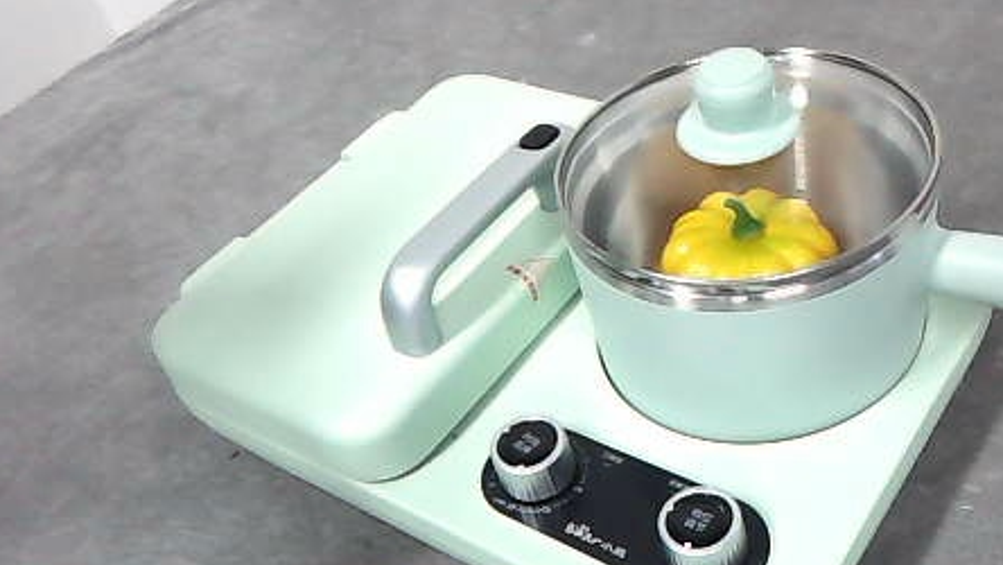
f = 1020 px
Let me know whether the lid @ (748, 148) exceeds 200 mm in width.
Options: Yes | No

No

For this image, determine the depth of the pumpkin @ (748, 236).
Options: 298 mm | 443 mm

443 mm

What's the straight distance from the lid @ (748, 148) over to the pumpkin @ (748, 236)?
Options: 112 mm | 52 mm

52 mm

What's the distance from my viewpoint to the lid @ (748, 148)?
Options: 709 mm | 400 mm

400 mm

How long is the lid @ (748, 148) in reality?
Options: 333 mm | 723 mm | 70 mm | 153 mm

153 mm

